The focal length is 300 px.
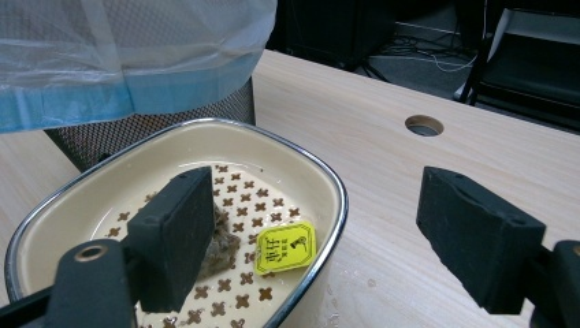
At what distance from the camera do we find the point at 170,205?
0.073 metres

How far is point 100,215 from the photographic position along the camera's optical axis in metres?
0.175

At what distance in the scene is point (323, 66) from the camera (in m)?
0.555

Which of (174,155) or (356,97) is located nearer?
(174,155)

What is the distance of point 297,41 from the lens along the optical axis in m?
1.881

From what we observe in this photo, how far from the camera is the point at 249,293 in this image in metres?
0.143

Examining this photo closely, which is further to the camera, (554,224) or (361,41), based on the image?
(361,41)

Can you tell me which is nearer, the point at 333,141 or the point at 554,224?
the point at 554,224

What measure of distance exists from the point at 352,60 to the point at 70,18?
5.889 feet

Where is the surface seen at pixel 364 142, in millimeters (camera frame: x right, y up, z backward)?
(97, 27, -385)

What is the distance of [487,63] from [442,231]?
3.761 ft

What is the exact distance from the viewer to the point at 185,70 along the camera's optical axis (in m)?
0.197

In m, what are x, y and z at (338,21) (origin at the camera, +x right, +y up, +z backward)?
(0.278, 0.807, -1.674)

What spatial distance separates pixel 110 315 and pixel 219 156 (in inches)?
6.69

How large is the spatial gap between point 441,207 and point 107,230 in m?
0.176

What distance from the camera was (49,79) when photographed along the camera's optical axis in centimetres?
17.3

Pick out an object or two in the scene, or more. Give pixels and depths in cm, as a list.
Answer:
- yellow-tagged tea bag [274, 249]: 15.4 cm

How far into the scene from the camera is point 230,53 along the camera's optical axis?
0.217 m
